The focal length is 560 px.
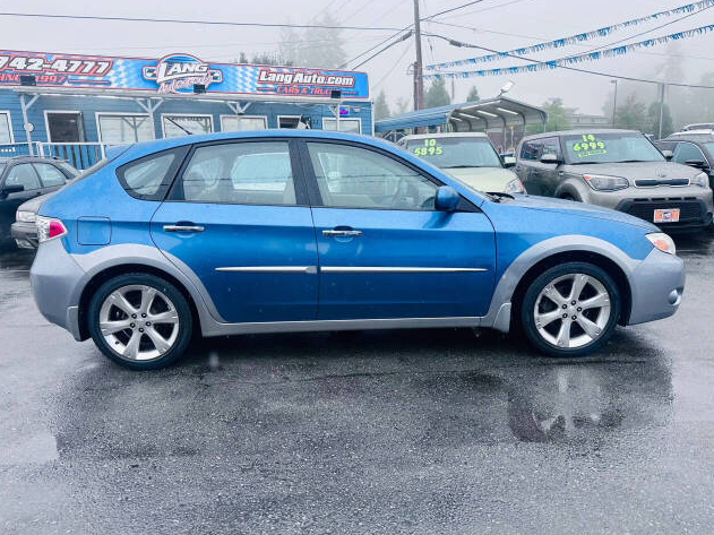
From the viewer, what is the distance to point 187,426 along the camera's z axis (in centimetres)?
317

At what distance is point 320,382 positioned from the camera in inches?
147

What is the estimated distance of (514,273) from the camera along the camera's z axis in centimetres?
386

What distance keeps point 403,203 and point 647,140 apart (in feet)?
20.9

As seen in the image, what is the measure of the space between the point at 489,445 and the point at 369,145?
2171 mm

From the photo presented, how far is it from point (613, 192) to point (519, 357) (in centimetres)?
425

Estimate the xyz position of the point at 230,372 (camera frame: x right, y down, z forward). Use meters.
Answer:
(-0.89, 0.74, 3.94)

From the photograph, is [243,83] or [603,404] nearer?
[603,404]

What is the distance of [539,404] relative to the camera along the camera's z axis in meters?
3.35

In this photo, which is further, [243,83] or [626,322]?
[243,83]

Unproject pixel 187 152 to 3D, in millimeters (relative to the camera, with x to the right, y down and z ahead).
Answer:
(-1198, -815, 3945)

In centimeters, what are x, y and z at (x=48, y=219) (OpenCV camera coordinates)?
(-212, -33, 383)

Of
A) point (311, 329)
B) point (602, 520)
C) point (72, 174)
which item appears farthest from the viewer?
point (72, 174)

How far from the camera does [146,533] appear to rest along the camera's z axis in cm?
228

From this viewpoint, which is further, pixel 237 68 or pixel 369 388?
pixel 237 68

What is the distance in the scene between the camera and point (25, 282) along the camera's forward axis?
7.09m

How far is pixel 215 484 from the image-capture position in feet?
8.57

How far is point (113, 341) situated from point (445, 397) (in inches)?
91.3

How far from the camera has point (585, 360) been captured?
403 centimetres

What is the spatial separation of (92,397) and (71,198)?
137 centimetres

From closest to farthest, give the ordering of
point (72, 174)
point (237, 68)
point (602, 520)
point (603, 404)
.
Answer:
1. point (602, 520)
2. point (603, 404)
3. point (72, 174)
4. point (237, 68)

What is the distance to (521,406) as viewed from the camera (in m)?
3.33

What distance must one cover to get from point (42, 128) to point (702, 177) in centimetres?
1693
